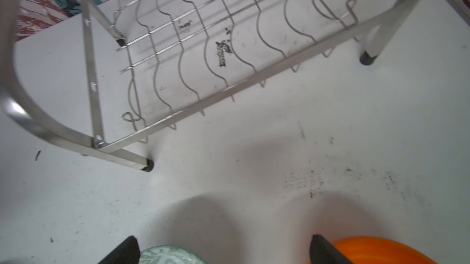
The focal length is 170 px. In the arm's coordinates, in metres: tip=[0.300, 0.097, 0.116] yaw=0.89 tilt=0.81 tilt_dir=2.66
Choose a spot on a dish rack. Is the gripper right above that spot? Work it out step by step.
Dish rack: at (180, 35)
Spot straight below the gripper: (242, 224)
Offset right in the picture ≈ -0.094 m
Offset up in the picture ≈ 0.270 m
Picture right, in the arm's axes = (cos(yaw), sin(yaw)) = (cos(0.89), sin(0.89)) = (0.629, 0.777)
Picture up, in the arm's axes = (-sin(yaw), cos(yaw)) = (-0.777, 0.629)
Move = offset right × picture right + offset up × picture up = -0.094 × (0.629, 0.777) + 0.270 × (-0.777, 0.629) = (-0.269, 0.097) m
Goal = tip + move = (0.300, 0.097) + (-0.269, 0.097) = (0.031, 0.194) m
Length of the move = √((-0.269)² + 0.097²) = 0.286 m
Lined up (within 0.02 m)? 0.286 ≥ 0.02, so no
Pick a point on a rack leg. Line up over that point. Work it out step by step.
Rack leg: at (374, 49)
Spot straight below the gripper: (242, 224)
Offset right in the picture ≈ 0.159 m
Offset up in the picture ≈ 0.176 m
Picture right, in the arm's axes = (cos(yaw), sin(yaw)) = (cos(0.89), sin(0.89)) = (0.629, 0.777)
Picture up, in the arm's axes = (-sin(yaw), cos(yaw)) = (-0.777, 0.629)
Move = offset right × picture right + offset up × picture up = 0.159 × (0.629, 0.777) + 0.176 × (-0.777, 0.629) = (-0.037, 0.234) m
Goal = tip + move = (0.300, 0.097) + (-0.037, 0.234) = (0.263, 0.331) m
Length of the move = √((-0.037)² + 0.234²) = 0.237 m
Lined up already (within 0.02 m)? 0.237 ≥ 0.02, so no
